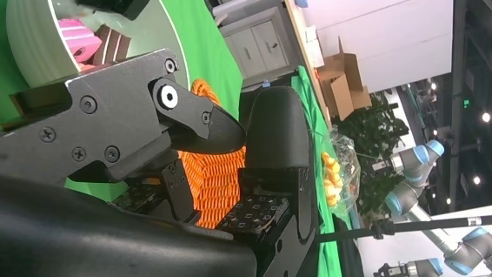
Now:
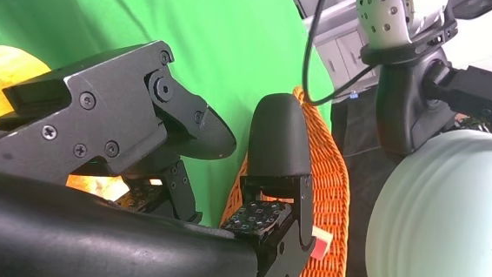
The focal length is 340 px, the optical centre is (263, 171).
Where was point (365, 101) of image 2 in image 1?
[276, 90]
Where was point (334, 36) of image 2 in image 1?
[249, 24]
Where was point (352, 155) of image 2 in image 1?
hidden
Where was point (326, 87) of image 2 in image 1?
[234, 76]
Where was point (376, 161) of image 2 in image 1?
hidden
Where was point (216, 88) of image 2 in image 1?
hidden
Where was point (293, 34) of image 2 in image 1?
[199, 24]
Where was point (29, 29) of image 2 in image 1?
out of view
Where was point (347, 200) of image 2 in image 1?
hidden
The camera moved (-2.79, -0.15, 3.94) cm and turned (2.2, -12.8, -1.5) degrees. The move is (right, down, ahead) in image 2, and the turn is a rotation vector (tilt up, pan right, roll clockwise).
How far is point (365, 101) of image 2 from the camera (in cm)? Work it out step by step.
Same point in image 1: (276, 90)
Lens distortion: small
Corrected for the turn = (276, 90) rotated by (-2.2, 12.8, 1.5) degrees = (356, 103)
Parallax in x = 356 − 365 = -9 px, too small to triangulate
Depth by eye ≈ 135.8 cm
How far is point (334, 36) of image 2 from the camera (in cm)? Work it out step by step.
Same point in image 1: (249, 24)
Lens distortion: small
Corrected for the turn = (249, 24) rotated by (-2.2, 12.8, 1.5) degrees = (329, 38)
Parallax in x = 329 − 334 = -5 px, too small to triangulate
Depth by eye ≈ 226.0 cm
